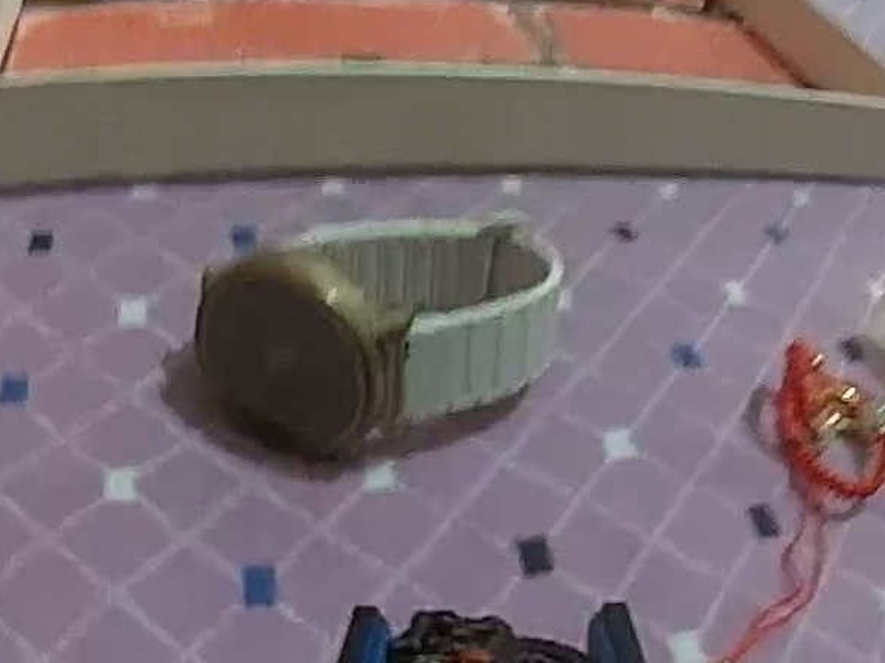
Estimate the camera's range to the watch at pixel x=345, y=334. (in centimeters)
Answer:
From where the picture was taken, the watch at pixel x=345, y=334 is about 16.8 cm away.
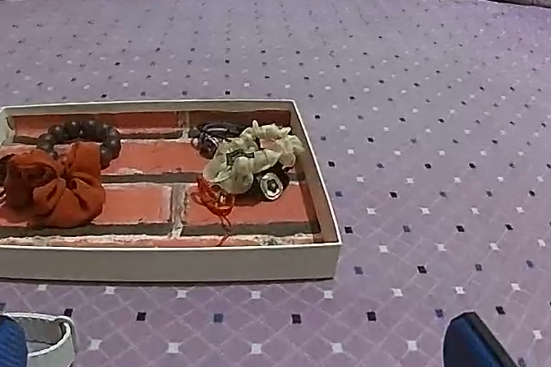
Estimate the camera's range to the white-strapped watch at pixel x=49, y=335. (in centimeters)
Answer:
From where the picture was taken, the white-strapped watch at pixel x=49, y=335 is about 30.5 cm away.
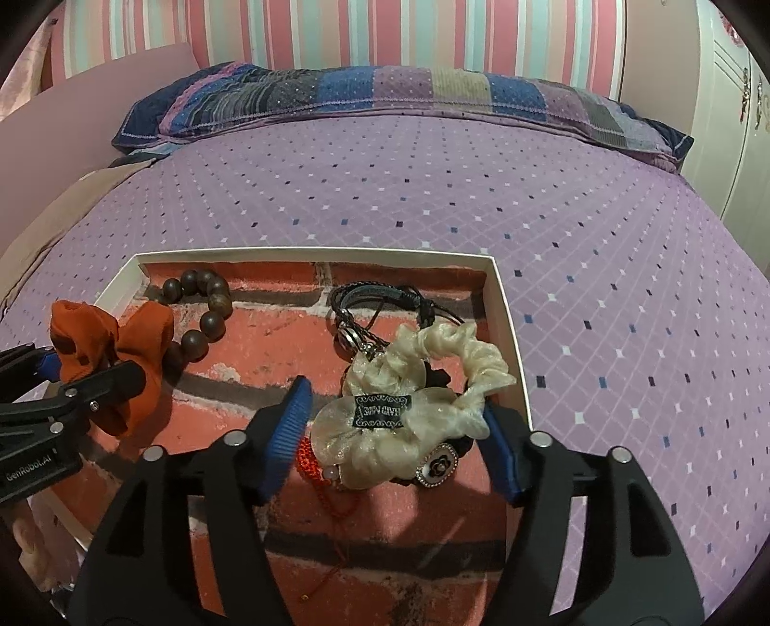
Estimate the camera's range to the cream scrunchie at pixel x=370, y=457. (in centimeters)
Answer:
From where the picture was taken, the cream scrunchie at pixel x=370, y=457 is about 10.8 cm away.
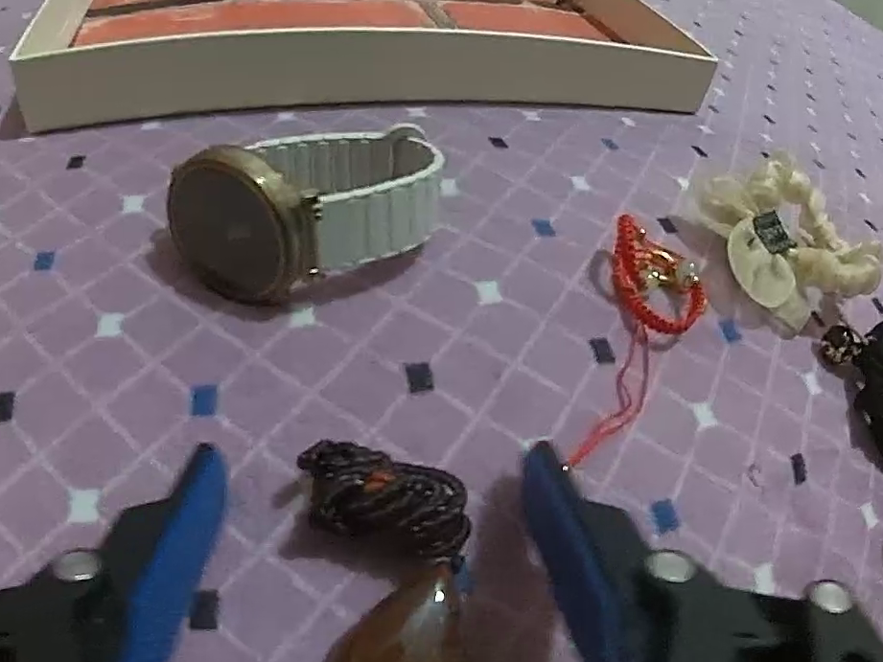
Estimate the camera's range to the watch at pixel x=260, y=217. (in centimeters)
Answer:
From where the picture was taken, the watch at pixel x=260, y=217 is about 14.1 cm away.
